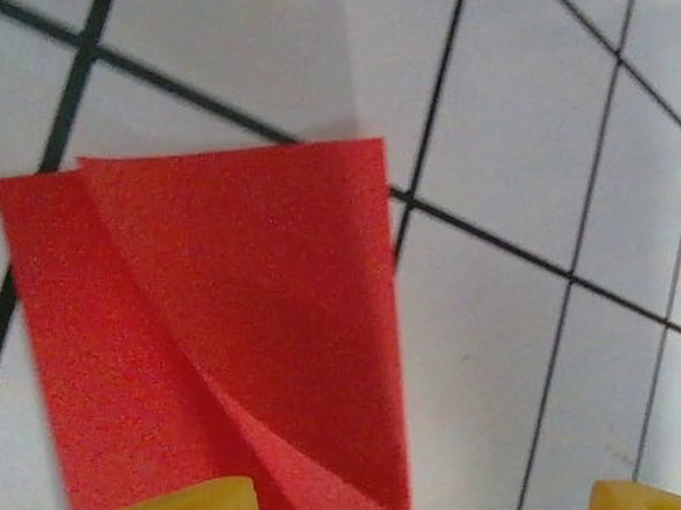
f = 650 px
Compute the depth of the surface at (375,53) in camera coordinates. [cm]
Maybe 19.1cm.

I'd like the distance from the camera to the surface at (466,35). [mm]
Roughly 214mm from the viewpoint.

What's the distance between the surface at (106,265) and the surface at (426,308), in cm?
About 10.3cm apart.

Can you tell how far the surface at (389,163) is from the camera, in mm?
The surface at (389,163) sits about 197mm away.

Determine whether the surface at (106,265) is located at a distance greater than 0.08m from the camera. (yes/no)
Yes.

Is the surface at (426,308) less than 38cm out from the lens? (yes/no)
Yes.

